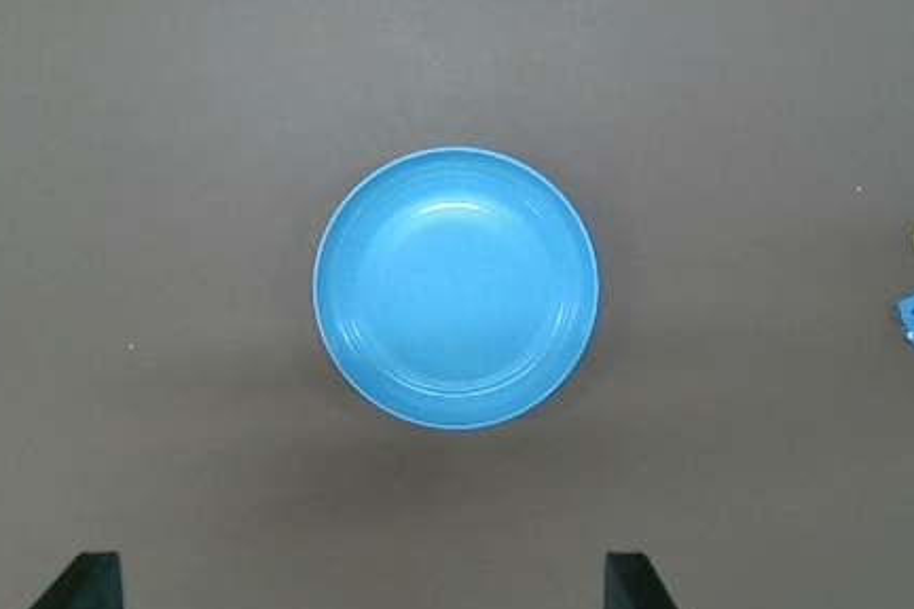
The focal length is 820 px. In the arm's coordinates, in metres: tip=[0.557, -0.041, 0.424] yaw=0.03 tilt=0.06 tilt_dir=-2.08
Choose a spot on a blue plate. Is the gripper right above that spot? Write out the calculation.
Blue plate: pixel (455, 278)
Spot straight below the gripper: (420, 266)
Gap right in the image ≈ 0.025 m
Gap up in the image ≈ -0.009 m
Image right, in the arm's axes = (cos(yaw), sin(yaw)) = (cos(0.03), sin(0.03)) = (1.000, 0.030)
Image up, in the arm's axes = (-sin(yaw), cos(yaw)) = (-0.030, 1.000)
Move = gap right × image right + gap up × image up = 0.025 × (1.000, 0.030) + (-0.009) × (-0.030, 1.000) = (0.025, -0.008) m
Target = tip + move = (0.557, -0.041) + (0.025, -0.008) = (0.582, -0.049) m
Length of the move = √(0.025² + (-0.008)²) = 0.026 m
Lined up (within 0.02 m)? 0.026 ≥ 0.02, so no
